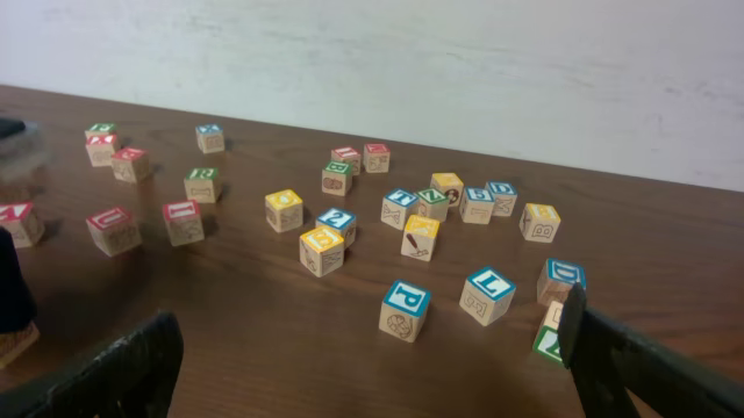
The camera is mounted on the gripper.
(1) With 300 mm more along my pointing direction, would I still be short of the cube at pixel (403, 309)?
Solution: no
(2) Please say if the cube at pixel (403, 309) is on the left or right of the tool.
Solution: right
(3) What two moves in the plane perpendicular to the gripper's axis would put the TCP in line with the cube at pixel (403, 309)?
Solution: right 25 mm, then down 113 mm
